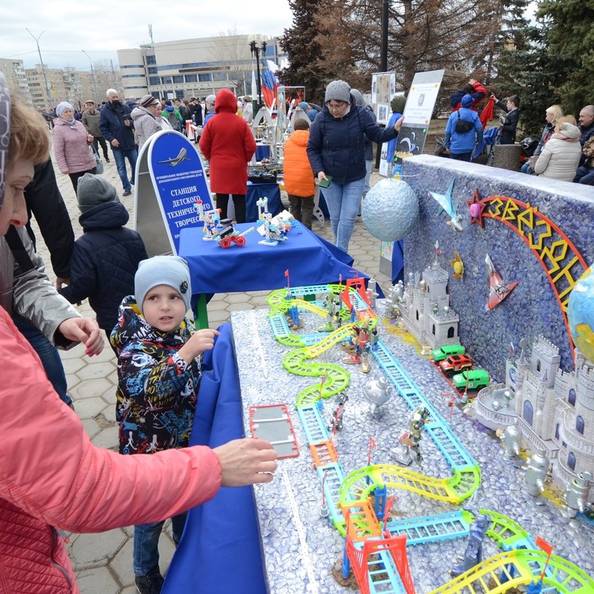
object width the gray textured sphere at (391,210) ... 0.21 meters
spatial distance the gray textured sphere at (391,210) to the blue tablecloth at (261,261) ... 1.01 meters
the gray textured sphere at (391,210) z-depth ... 2.27 meters
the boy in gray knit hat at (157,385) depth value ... 1.69 meters
